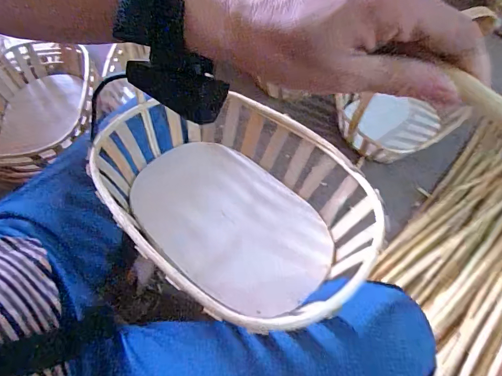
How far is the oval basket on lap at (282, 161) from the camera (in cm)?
51.3
